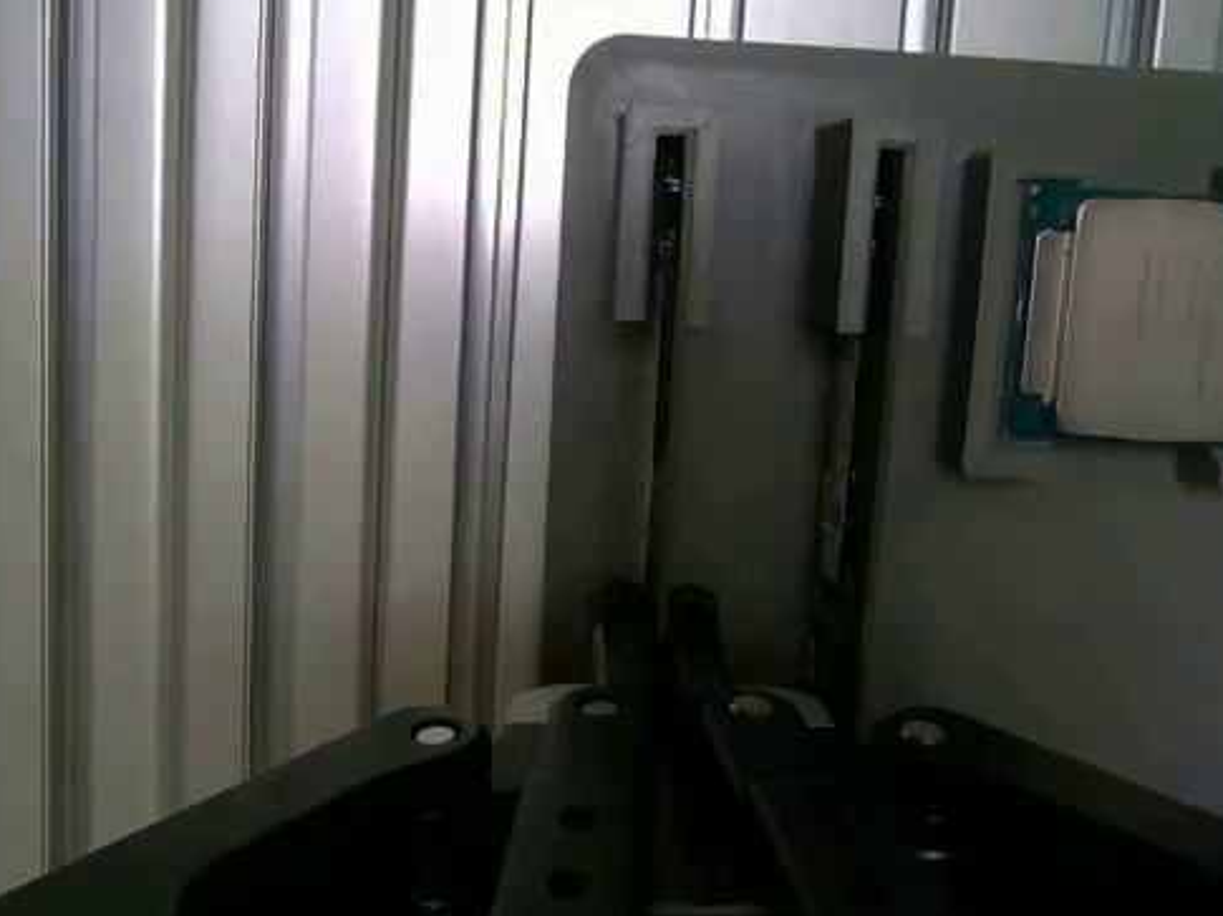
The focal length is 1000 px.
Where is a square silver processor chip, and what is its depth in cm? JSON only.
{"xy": [1163, 309], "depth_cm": 16.8}
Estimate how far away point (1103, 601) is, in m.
0.187
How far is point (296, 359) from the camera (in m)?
0.193
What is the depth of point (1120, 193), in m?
0.169
